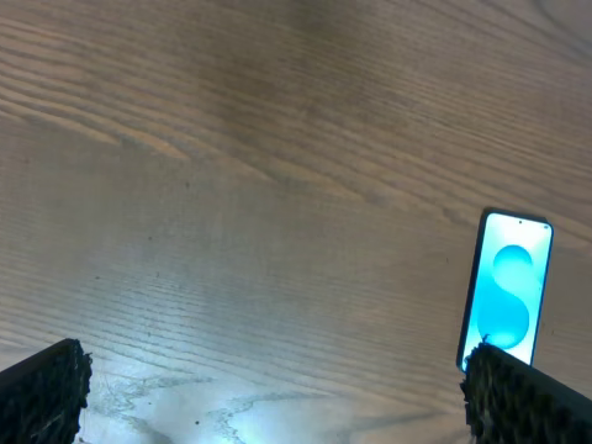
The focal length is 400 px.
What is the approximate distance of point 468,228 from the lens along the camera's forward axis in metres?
0.396

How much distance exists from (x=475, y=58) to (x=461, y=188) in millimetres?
129

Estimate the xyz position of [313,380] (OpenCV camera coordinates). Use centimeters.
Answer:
(1.6, 14.5, 36.8)

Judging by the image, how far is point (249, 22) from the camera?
35.9cm

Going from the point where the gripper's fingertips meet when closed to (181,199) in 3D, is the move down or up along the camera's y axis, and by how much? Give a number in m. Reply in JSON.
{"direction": "up", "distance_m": 0.054}

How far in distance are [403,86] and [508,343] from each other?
0.268m

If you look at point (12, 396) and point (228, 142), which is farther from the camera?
point (228, 142)

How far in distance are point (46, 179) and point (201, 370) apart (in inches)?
8.28

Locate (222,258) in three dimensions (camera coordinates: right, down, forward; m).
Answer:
(-0.065, 0.032, 0.353)

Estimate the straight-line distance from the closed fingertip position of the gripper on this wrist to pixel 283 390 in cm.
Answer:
29.3

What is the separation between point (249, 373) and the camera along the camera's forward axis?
1.170ft

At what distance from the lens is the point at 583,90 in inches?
16.66

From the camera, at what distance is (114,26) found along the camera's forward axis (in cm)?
33.7

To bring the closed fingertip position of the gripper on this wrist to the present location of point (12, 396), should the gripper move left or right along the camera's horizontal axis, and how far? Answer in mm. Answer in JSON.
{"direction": "left", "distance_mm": 47}

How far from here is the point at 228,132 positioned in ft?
1.162

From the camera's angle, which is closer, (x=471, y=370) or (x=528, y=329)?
(x=471, y=370)

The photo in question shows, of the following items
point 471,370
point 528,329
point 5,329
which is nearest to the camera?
point 471,370

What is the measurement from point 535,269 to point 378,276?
160 millimetres

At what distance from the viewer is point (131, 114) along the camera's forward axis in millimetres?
339

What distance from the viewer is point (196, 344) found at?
1.143 feet

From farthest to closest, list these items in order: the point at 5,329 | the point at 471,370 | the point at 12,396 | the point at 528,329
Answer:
the point at 528,329 → the point at 5,329 → the point at 471,370 → the point at 12,396

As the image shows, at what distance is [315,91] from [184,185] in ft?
0.481

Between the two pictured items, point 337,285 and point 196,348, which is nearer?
point 196,348

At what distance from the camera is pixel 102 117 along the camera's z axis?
13.17 inches

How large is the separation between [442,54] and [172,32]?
0.255 m

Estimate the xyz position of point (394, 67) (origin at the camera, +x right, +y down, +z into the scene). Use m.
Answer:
(0.093, -0.147, 0.384)

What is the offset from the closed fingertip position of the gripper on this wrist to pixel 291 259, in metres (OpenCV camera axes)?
(0.000, 0.000, 0.269)
